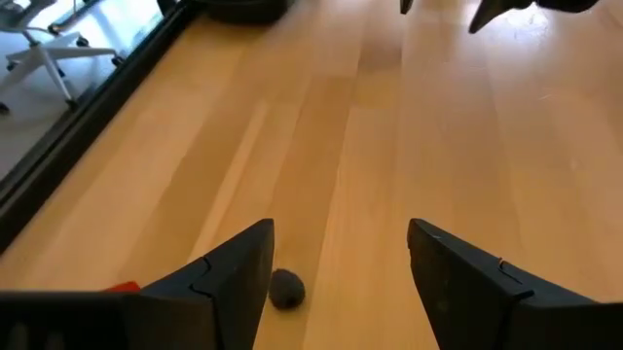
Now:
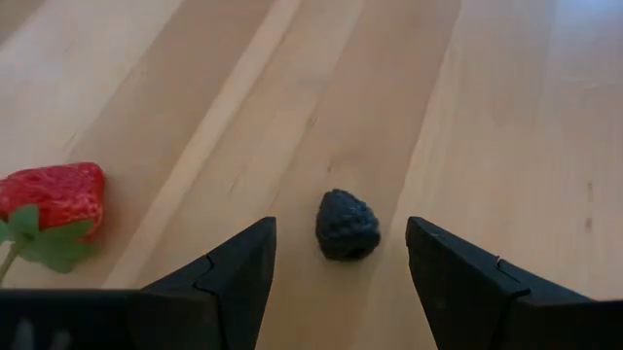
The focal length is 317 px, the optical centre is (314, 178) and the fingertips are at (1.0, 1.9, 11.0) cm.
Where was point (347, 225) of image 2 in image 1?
[284, 288]
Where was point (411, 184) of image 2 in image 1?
[323, 260]
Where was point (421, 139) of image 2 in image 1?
[327, 232]
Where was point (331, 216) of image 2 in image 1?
[277, 283]
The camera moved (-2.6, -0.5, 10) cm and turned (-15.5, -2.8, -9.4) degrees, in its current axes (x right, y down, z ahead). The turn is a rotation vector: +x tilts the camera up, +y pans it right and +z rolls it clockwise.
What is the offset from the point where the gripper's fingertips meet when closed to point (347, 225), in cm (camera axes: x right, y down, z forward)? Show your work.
Same point in image 1: (284, 288)
Lens distortion: small
Corrected for the turn = (284, 288) rotated by (15.5, 2.8, 9.4) degrees = (291, 194)
Shift in x = 291 - 347 = -56 px
Pixels from centre = 291 - 314 = -23 px
Depth = (focal length * move right - pixels from centre * move ahead) / shift = (317 * (-2.6) - (-23) * 10) / (-56) = (-824.2 - (-230)) / (-56) = -594.2 / (-56) = 10.6 cm
Right of the camera = (x - centre x) * depth / focal length = (347 - 314) * 10.6 / 317 = 1.1 cm
Down from the camera = (y - centre y) * depth / focal length = (225 - 178) * 10.6 / 317 = 1.6 cm
From the fingertips = (right, down, depth) - fingertips = (1.1, 1.6, 10.6) - (1.0, 1.9, 11.0) = (0.1, -0.3, -0.4) cm
Between the fingers? yes
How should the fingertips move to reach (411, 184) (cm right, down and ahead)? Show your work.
Same point in image 1: (323, 260)
Lens distortion: small
Corrected for the turn = (323, 260) rotated by (15.5, 2.8, 9.4) degrees = (332, 175)
Shift in x = 332 - 411 = -79 px
Pixels from centre = 332 - 314 = 18 px
Depth = (focal length * move right - pixels from centre * move ahead) / shift = (317 * (-2.6) - 18 * 10) / (-79) = (-824.2 - 180) / (-79) = -1004.2 / (-79) = 12.7 cm
Right of the camera = (x - centre x) * depth / focal length = (411 - 314) * 12.7 / 317 = 3.9 cm
Down from the camera = (y - centre y) * depth / focal length = (184 - 178) * 12.7 / 317 = 0.2 cm
From the fingertips = (right, down, depth) - fingertips = (3.9, 0.2, 12.7) - (1.0, 1.9, 11.0) = (2.9, -1.7, 1.7) cm
Between the fingers? no
